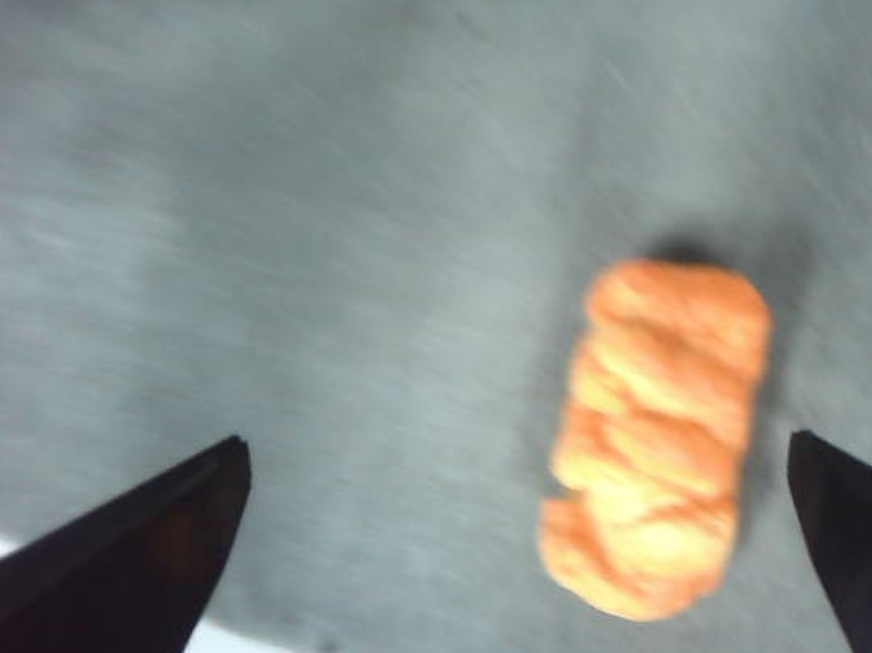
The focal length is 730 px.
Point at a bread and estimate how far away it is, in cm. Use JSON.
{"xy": [656, 438], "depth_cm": 21.6}
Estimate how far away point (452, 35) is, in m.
0.300
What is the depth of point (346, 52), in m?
0.315
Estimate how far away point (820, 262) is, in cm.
24.5
